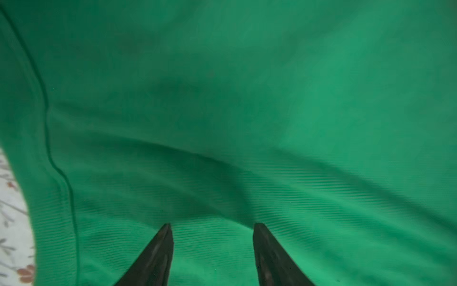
Verify: TCP axis passes within 4 centimeters of the green fabric located at (x=210, y=116).
No.

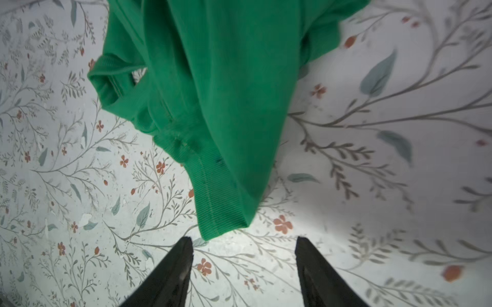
Verify: TCP axis passes within 4 centimeters of the green fabric located at (x=238, y=34).
No.

